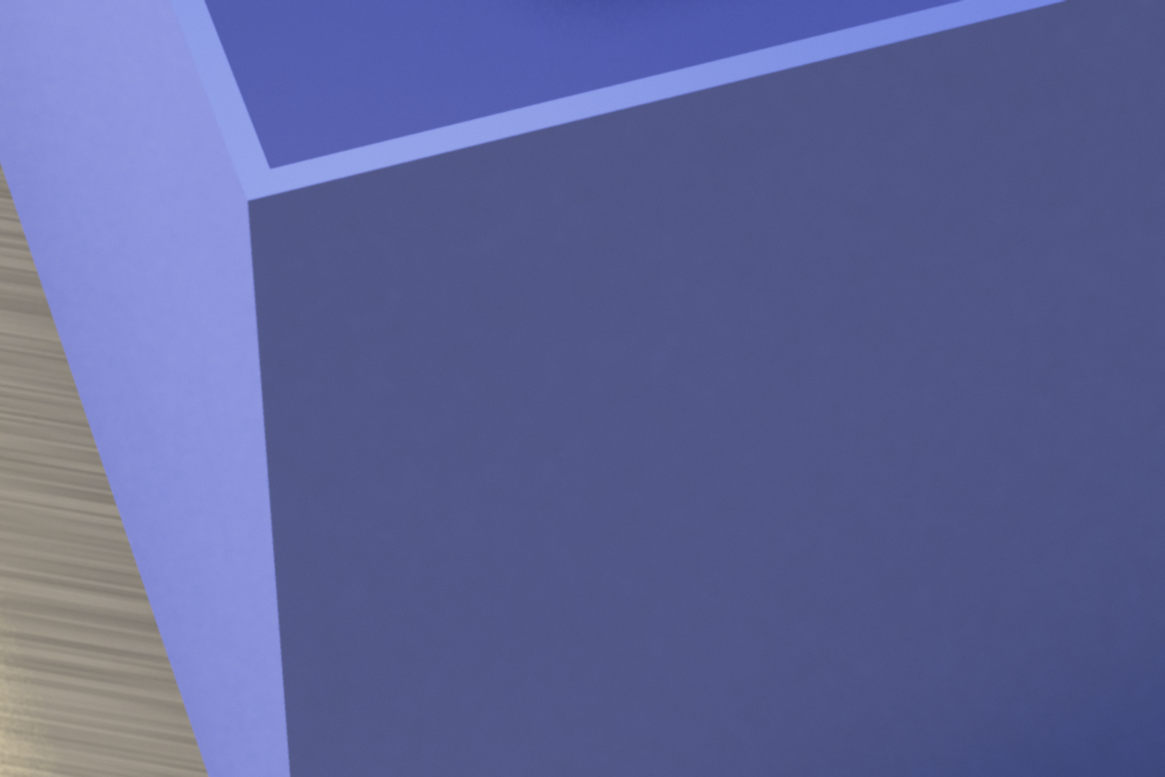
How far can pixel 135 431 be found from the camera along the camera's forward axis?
716mm

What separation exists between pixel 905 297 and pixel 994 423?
1.51 inches

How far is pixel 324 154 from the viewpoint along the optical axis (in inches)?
32.44

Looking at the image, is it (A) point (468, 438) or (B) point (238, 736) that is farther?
(B) point (238, 736)

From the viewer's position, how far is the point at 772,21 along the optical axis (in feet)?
2.779

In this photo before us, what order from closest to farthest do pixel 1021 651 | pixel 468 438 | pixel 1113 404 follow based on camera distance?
1. pixel 468 438
2. pixel 1113 404
3. pixel 1021 651

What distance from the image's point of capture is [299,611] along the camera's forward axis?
60.1 centimetres

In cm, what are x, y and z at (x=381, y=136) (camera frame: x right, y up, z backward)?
(-3.8, 4.8, -82.7)

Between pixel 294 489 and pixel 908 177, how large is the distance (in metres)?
0.092

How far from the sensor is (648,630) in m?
0.634

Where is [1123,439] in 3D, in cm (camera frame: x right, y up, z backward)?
(8.0, -0.8, -63.7)

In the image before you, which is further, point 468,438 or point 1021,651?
point 1021,651

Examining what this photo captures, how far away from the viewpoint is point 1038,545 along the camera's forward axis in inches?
25.64

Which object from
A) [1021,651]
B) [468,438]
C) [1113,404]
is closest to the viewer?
[468,438]

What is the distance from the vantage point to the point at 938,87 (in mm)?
559

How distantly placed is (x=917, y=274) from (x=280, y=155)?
25.9 centimetres

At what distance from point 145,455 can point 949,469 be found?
0.151 m

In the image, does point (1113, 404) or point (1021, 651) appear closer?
point (1113, 404)

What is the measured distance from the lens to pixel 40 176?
2.496ft

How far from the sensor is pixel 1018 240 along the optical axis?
59.0cm

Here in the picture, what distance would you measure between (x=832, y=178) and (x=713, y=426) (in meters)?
0.049

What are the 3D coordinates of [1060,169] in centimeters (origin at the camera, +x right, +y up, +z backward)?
(6.4, 2.9, -58.1)

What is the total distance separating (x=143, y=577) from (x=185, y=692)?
29 mm
